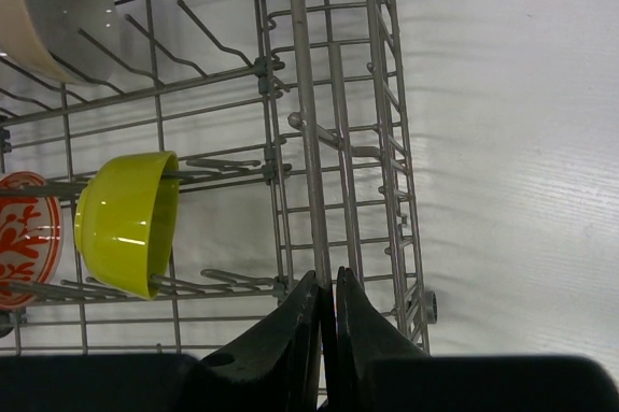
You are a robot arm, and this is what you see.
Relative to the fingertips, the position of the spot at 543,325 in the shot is lower.
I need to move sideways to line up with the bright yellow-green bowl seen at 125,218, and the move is 14 cm left.
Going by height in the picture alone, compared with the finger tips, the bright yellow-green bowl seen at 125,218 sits higher.
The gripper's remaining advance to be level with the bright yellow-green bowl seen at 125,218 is 10 cm.
